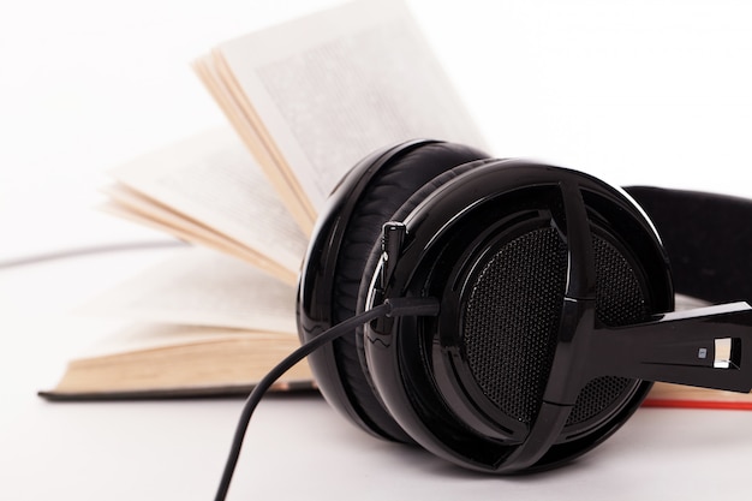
What distance is the mesh speaker grille located at column 535, row 320 from the camera at?
a) 48 cm
b) 219 cm
c) 468 cm
d) 103 cm
a)
In three-dimensional space, how far apart are the headphone ear cup located at column 513, row 315 and the black ear cushion located at column 360, row 251?
a) 3 cm
b) 6 cm
b)
What's the distance to the black ear cushion located at column 360, row 251 from the camera position?
a) 31 cm
b) 84 cm
c) 139 cm
d) 51 cm
d)
Give the depth of point column 407, row 28 relative to the camera.
a) 147 cm
b) 72 cm
b)
What's the z-distance of point column 437, row 428 from the camera?
a) 49 cm
b) 30 cm
a)
Say which is nearer to the lens: point column 18, row 395 or the headphone ear cup located at column 513, row 315.
a) point column 18, row 395
b) the headphone ear cup located at column 513, row 315
b)
For this image, determine the depth of point column 294, row 173.
a) 39 cm
b) 62 cm
b)
